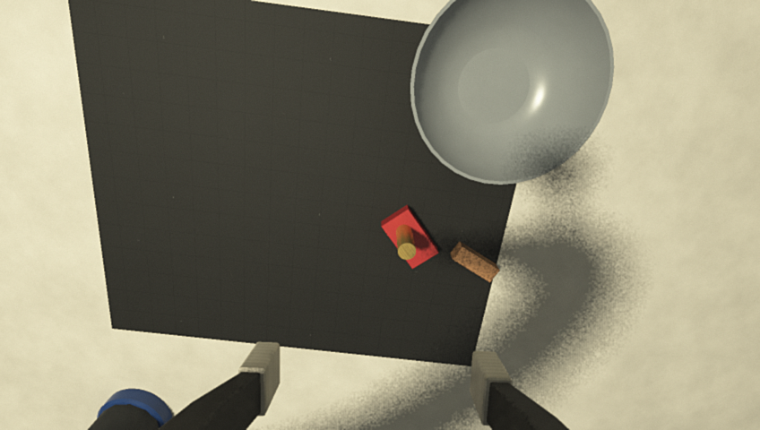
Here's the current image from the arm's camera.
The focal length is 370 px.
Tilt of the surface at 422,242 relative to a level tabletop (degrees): 1
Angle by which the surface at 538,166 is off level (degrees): 70
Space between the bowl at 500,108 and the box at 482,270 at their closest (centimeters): 9.0
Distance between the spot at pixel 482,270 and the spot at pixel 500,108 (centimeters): 17.4
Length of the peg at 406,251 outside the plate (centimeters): 5.1
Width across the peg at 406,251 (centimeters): 1.7
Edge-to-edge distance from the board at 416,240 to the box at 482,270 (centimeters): 1.8
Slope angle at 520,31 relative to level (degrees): 37
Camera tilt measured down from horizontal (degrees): 71
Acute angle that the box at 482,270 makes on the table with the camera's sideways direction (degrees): 33
